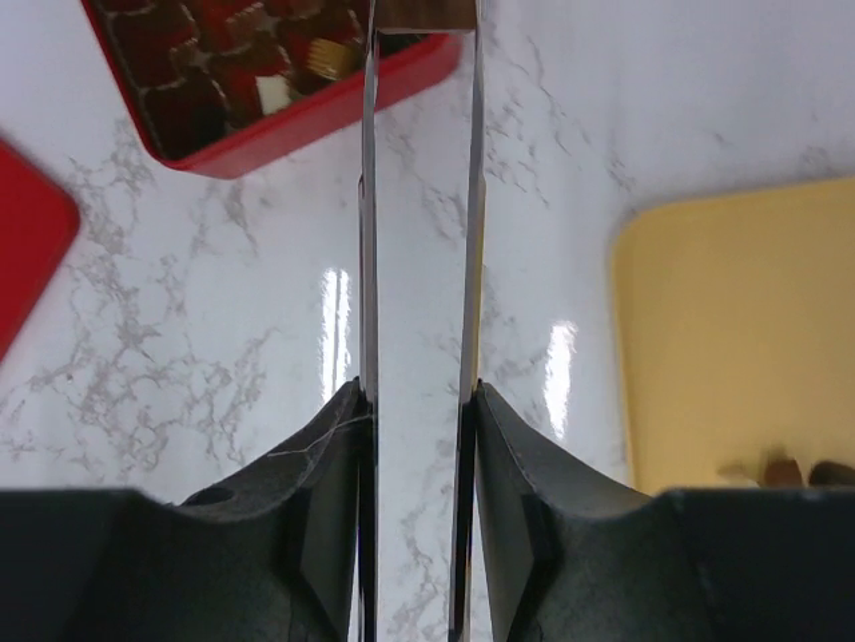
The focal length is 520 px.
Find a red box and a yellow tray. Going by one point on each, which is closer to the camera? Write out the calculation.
Red box: pixel (417, 67), depth: about 27.3 cm
Yellow tray: pixel (735, 286), depth: about 30.5 cm
Comparison: 27.3 < 30.5
Answer: red box
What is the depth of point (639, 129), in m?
0.301
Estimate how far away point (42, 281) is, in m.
0.368
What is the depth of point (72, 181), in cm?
35.8
